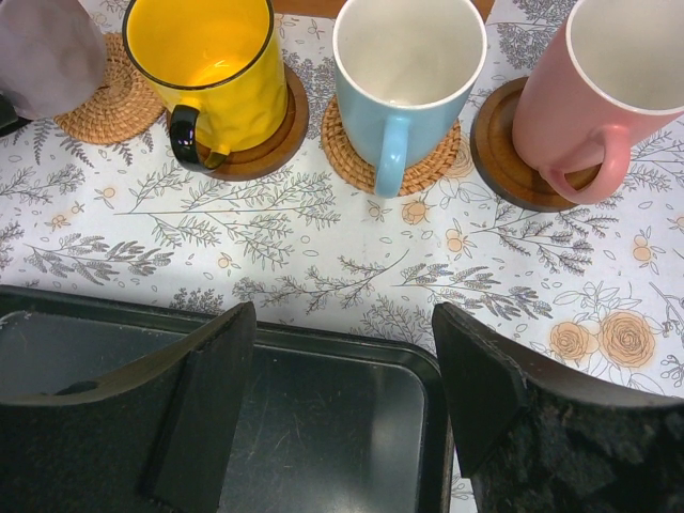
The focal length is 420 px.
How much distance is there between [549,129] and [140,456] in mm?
274

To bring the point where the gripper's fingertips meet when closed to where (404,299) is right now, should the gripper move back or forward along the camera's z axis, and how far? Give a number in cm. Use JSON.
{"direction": "forward", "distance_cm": 14.9}

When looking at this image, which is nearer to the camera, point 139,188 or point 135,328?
point 135,328

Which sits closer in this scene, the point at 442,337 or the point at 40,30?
the point at 442,337

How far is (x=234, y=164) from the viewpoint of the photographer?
0.31m

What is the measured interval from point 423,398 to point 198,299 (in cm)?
17.2

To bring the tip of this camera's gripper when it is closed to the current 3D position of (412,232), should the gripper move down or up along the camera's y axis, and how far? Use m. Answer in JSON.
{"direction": "up", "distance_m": 0.040}

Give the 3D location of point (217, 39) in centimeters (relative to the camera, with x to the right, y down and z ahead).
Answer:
(-9.3, -16.1, 30.0)

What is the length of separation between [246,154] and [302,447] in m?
0.21

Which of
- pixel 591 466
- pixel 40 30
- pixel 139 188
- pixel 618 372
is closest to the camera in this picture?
pixel 591 466

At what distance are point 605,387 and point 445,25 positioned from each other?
23.1 cm

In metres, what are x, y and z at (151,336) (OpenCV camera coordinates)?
(-0.136, 0.052, 0.292)

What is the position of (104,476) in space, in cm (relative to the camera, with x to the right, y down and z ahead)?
(-3.6, 3.2, 6.1)

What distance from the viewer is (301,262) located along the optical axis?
1.000 feet

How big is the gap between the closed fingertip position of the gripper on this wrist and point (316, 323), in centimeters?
14.9

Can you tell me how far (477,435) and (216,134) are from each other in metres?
0.25

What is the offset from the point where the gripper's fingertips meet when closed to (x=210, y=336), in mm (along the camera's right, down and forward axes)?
(-35, 1, -40)

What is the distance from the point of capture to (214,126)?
26.8 cm

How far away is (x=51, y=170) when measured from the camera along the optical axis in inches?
12.65

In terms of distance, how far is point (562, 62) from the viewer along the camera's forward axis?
223 millimetres

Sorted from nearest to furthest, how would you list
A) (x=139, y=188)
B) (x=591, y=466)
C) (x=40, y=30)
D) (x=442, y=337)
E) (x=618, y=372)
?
(x=591, y=466), (x=442, y=337), (x=40, y=30), (x=618, y=372), (x=139, y=188)

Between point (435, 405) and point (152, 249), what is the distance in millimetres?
229

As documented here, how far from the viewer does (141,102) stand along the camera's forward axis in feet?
1.07

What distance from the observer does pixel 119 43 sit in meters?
0.34

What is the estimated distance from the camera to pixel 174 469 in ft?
0.27

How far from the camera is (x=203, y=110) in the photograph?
9.75 inches

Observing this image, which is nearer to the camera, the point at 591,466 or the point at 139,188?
the point at 591,466
